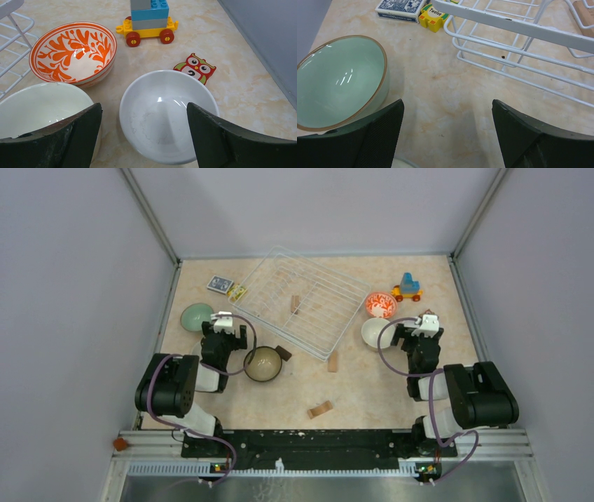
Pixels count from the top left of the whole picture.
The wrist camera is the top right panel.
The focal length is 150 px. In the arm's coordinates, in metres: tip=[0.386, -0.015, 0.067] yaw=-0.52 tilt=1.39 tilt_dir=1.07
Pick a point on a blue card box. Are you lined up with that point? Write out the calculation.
Blue card box: pixel (399, 7)
Where the gripper would land if lowered vertically: (453, 118)
Offset right in the picture ~ -0.095 m
Offset up in the picture ~ 0.204 m
Picture right, in the arm's axes = (cos(yaw), sin(yaw)) = (cos(-0.52), sin(-0.52)) = (0.868, -0.497)
Picture up, in the arm's axes = (-sin(yaw), cos(yaw)) = (0.497, 0.868)
Move = offset right * picture right + offset up * picture up = -0.095 * (0.868, -0.497) + 0.204 * (0.497, 0.868) = (0.019, 0.224) m
Target = tip + move = (0.386, -0.015) + (0.019, 0.224) = (0.405, 0.209) m
Length of the move = sqrt(0.019**2 + 0.224**2) = 0.225 m
Lined up (within 0.02 m)? 0.225 >= 0.02, so no
